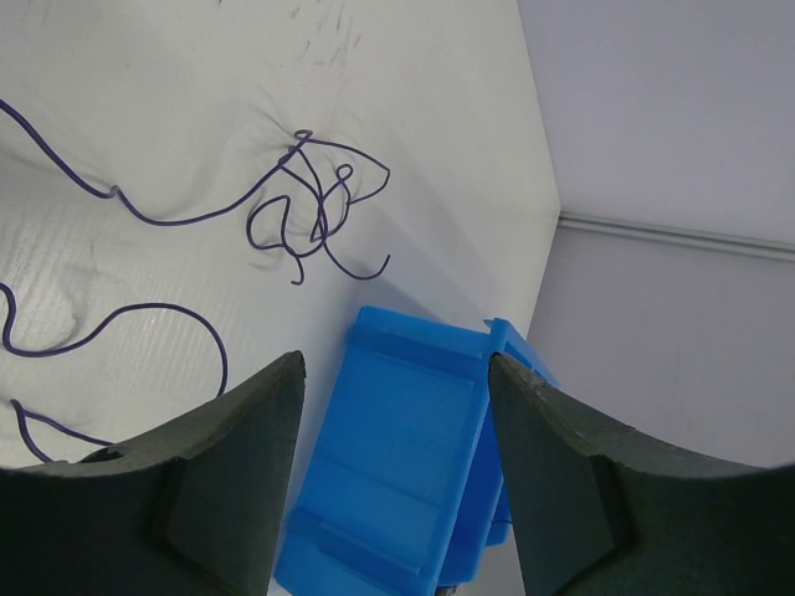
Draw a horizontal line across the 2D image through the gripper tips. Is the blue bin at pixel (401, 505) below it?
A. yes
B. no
A
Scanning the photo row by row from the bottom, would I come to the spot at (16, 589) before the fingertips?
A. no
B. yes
B
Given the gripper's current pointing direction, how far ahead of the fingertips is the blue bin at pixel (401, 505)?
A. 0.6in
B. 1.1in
A
